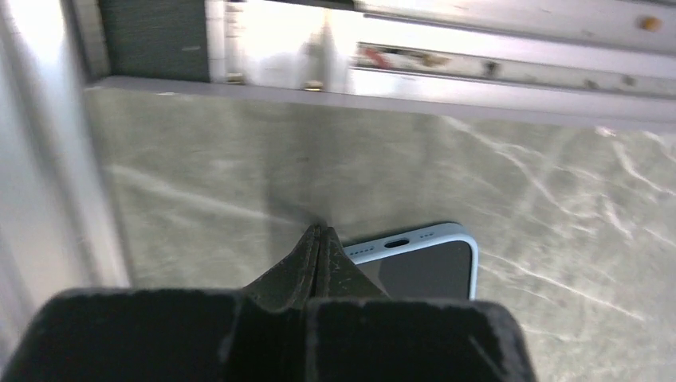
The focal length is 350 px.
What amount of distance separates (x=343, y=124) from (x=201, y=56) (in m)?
0.055

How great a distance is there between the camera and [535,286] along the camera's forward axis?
0.641ft

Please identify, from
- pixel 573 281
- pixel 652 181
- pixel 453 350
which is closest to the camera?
pixel 453 350

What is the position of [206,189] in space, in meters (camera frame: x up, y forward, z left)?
(0.002, 0.131, 0.050)

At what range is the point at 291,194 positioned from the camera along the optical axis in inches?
5.45

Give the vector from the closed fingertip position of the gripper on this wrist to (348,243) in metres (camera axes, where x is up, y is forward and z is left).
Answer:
(-0.006, 0.008, -0.011)

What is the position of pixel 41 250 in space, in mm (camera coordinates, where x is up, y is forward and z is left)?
(-22, 131, 114)

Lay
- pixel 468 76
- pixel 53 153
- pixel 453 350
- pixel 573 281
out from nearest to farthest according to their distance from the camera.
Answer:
1. pixel 453 350
2. pixel 53 153
3. pixel 468 76
4. pixel 573 281

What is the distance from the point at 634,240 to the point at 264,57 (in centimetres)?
21.5

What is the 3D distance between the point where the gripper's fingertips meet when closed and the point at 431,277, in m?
0.060

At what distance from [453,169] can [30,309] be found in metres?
0.189

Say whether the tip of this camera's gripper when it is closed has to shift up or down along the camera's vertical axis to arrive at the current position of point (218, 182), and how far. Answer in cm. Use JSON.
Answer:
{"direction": "up", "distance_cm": 2.1}

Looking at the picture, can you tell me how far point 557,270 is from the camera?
0.627 ft

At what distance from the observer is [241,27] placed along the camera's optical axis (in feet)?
0.387

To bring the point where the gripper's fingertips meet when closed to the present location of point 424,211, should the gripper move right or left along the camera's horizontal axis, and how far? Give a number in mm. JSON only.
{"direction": "right", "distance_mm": 45}

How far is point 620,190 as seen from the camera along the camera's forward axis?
166mm

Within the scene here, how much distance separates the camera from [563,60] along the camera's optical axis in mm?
144

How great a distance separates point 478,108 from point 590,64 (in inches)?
2.08

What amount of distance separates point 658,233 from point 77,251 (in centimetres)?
28.5

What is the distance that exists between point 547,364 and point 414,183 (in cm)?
20.2

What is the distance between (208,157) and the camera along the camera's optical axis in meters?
0.125

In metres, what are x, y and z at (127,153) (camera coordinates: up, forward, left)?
(0.014, 0.119, 0.073)

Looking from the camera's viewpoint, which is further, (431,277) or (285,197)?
(431,277)

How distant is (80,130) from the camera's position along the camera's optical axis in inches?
4.37

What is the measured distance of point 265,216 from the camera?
5.59 inches

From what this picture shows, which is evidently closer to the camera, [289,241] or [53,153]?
[53,153]

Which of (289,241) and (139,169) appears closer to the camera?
(139,169)
